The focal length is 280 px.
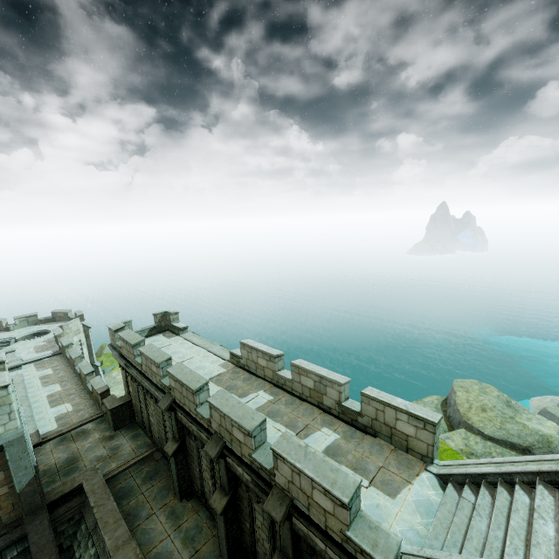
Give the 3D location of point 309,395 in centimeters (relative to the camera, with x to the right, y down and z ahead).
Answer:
(116, 446, 1077)

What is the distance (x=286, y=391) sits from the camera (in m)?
11.6

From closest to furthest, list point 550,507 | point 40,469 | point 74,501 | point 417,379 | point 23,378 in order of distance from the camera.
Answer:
point 550,507 < point 74,501 < point 40,469 < point 23,378 < point 417,379

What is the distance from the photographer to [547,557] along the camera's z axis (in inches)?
181

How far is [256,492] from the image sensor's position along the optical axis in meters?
8.11

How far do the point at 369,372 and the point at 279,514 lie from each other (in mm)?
61575

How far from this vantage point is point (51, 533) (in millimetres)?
11070

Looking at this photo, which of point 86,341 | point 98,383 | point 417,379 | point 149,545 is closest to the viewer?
point 149,545

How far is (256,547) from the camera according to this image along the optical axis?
924cm

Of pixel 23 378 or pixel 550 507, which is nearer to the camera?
pixel 550 507

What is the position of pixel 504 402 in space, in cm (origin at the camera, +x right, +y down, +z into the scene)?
(1309, 714, 1627)

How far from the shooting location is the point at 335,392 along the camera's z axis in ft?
32.3

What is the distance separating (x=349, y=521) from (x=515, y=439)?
40.8 ft

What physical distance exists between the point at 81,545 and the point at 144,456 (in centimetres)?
367

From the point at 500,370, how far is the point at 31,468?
77.4 meters

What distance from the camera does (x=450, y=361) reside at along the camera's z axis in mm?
63750

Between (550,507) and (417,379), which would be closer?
(550,507)

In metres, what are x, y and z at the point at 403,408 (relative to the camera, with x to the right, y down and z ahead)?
(3.63, 3.79, 8.22)

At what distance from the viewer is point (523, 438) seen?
43.4ft

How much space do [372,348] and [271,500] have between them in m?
73.5

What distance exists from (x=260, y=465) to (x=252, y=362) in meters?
5.50

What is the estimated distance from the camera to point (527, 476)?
6.15 m

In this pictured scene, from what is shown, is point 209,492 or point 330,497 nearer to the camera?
point 330,497
